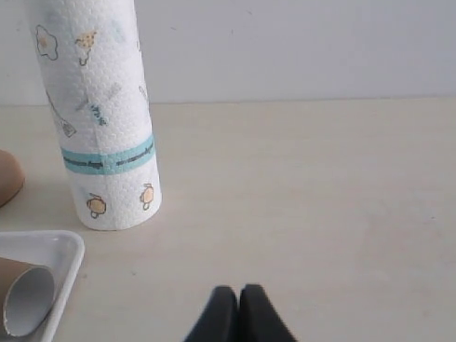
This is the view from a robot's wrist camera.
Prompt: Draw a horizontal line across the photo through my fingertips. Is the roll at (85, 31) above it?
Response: yes

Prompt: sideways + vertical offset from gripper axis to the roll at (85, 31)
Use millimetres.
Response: left by 109 millimetres, up by 67 millimetres

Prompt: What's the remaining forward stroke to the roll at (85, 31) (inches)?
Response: about 10.0 inches

